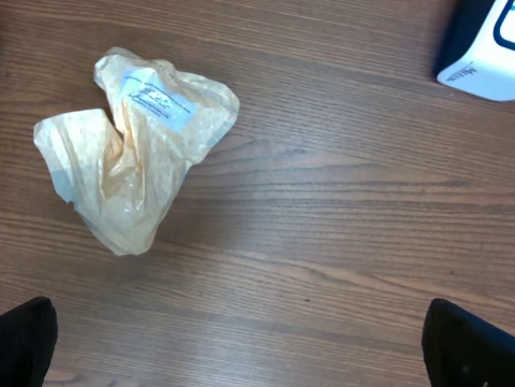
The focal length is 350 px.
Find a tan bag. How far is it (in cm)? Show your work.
Position in the image: (118, 167)
Edges: (76, 209), (173, 67)
Apparent size = sqrt((173 - 76)^2 + (209 - 67)^2) = 172 px
Real size ≈ 15.9 cm
Distance from the camera = focal length * real size / apparent size = 350 * 15.9 / 172 = 32.4 cm
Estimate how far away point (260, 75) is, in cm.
36.6
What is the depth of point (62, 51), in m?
0.353
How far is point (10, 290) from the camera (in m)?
0.368
